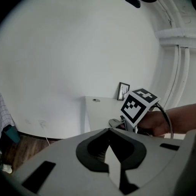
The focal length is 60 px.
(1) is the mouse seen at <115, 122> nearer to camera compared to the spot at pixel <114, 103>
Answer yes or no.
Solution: Yes
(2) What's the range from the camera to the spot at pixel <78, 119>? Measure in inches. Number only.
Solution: 25.0
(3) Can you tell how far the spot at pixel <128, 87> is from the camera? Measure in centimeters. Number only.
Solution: 62.7
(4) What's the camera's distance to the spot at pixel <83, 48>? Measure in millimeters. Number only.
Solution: 385
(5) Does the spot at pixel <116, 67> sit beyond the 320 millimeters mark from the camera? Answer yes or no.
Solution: Yes
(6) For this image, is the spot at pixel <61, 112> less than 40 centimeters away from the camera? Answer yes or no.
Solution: No
